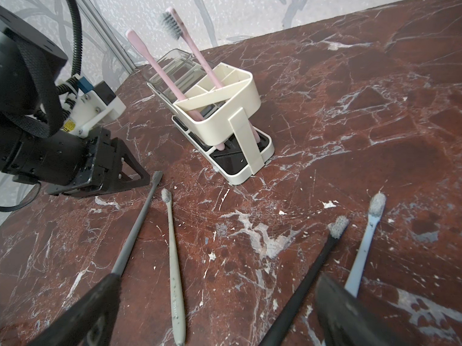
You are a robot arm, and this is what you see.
**wrist view, how much up or down to line the jaws with the black toothbrush at pixel (302,284)? Answer in millimeters.**
down 88mm

**wrist view, how much up or down to line the jaws with the cream toothbrush holder at pixel (234,109)? Answer in millimeters.**
up 43mm

**Side offset from my fingertips to the grey toothbrush at pixel (136,225)? Answer in millimeters.**
left 123mm

**how far forward must the claw go to be level with the cream toothbrush holder at pixel (234,109)
Answer in millimeters.**
153mm

**Approach-axis distance from fingertips to the beige toothbrush at pixel (173,257), please. Answer in millimeters.**
118mm

**Which direction and how far sideways to align the fingertips with the cream toothbrush holder at pixel (234,109)? Answer in millimeters.**
right 17mm

